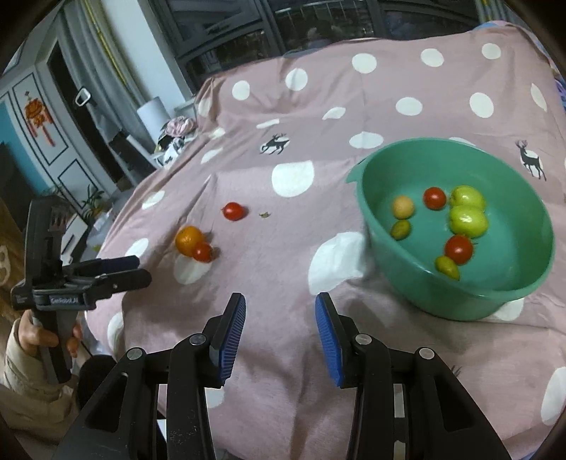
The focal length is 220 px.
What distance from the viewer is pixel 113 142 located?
3.220ft

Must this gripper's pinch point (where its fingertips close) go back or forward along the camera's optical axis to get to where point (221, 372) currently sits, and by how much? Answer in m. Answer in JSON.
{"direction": "back", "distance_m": 0.065}

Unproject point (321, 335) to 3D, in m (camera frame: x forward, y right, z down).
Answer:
(0.099, 0.020, 0.046)

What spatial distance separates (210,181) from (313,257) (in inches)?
10.20

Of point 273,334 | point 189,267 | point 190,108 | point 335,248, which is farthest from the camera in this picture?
point 190,108

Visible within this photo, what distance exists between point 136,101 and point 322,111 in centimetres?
132.4

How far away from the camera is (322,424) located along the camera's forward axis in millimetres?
107

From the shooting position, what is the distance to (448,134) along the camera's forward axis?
303 millimetres

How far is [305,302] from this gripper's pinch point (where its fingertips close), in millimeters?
68

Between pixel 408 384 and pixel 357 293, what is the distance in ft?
0.32

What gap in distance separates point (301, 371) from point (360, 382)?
8.6 centimetres

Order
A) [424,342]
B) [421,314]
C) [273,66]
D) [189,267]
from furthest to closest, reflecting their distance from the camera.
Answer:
1. [273,66]
2. [189,267]
3. [421,314]
4. [424,342]

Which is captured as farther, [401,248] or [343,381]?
[401,248]

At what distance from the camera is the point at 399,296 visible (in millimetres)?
151

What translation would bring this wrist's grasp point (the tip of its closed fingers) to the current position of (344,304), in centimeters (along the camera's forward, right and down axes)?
(2.4, 4.6, 0.9)

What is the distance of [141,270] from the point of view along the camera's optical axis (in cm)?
17.4

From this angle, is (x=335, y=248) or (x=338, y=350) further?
(x=335, y=248)

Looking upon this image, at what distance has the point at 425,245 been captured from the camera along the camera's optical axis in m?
0.19

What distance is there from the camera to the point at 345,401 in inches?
4.42

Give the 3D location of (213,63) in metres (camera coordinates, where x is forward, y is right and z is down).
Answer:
(1.000, -0.436, -1.151)

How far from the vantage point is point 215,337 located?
0.256 feet

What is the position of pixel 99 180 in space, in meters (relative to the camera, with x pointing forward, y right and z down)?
(1.758, -2.055, -0.703)

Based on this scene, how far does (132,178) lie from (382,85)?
1679 millimetres

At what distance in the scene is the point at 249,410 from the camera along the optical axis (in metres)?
0.13

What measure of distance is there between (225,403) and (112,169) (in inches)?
108.25

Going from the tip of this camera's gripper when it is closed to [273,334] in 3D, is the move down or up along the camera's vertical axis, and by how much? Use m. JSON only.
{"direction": "down", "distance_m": 0.045}

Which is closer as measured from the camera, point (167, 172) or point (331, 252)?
point (331, 252)
